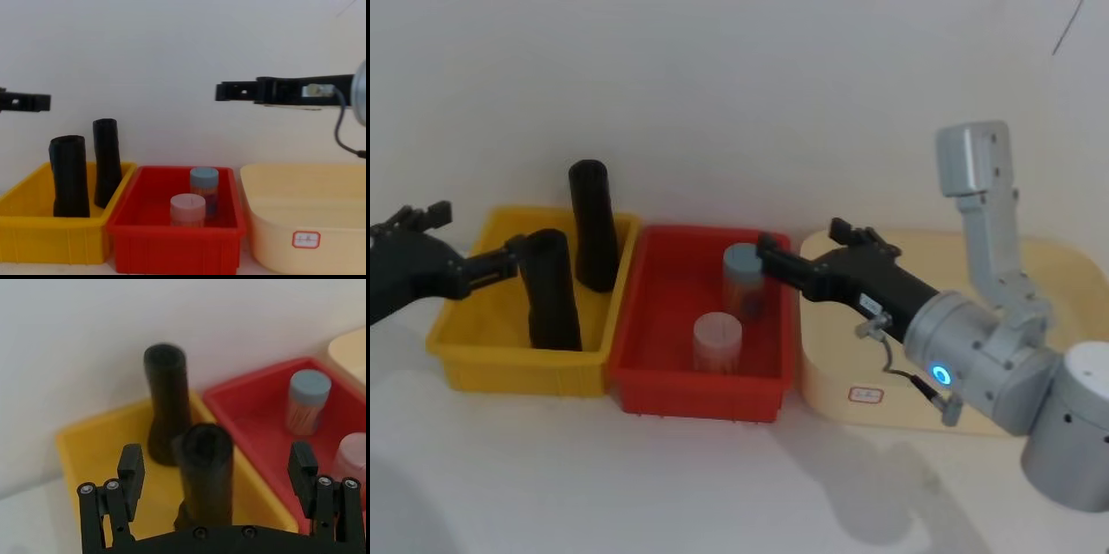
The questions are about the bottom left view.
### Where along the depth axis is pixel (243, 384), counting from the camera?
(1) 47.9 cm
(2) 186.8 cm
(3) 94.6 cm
(1)

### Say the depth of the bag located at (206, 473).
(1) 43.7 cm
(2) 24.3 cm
(2)

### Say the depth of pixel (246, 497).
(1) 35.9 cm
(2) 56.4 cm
(1)

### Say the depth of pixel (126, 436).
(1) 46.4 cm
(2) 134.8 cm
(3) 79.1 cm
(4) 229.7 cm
(1)

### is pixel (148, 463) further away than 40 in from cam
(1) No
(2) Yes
(1)

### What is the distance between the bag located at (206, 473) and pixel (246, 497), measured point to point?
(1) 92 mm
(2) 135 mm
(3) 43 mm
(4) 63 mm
(2)

